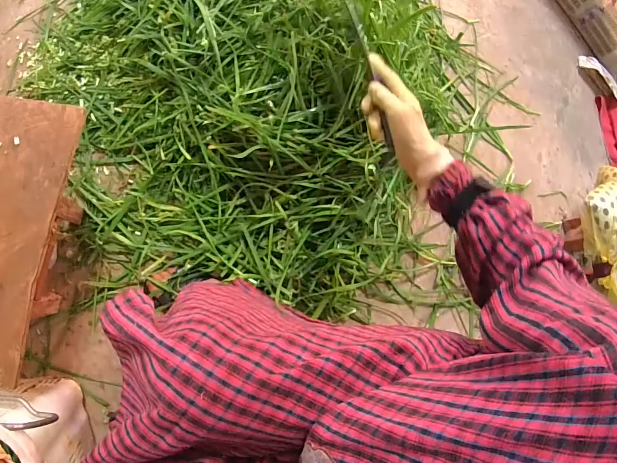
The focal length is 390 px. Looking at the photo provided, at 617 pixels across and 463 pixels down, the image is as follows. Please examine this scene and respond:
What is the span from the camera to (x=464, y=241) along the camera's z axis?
1.391ft

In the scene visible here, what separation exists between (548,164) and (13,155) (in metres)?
1.416

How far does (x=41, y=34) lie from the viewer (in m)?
0.678

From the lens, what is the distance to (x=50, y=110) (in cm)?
44.8

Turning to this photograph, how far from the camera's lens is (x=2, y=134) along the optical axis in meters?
0.419

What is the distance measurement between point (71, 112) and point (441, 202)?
512 millimetres

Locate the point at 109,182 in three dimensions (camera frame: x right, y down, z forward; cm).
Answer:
(-40.5, -9.7, 71.1)

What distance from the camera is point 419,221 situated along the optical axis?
0.883 meters

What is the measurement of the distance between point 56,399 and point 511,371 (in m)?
0.677

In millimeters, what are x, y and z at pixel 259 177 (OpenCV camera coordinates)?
(-87, -97, 684)

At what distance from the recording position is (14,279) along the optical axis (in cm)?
41.6

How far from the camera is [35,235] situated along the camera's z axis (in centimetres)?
42.9

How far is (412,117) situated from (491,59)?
86.8 centimetres

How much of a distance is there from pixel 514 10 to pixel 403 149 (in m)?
1.372

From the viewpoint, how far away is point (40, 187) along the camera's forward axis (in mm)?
441

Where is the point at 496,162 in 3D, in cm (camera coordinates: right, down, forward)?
(54.0, -17.8, 98.8)

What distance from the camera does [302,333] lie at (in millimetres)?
352
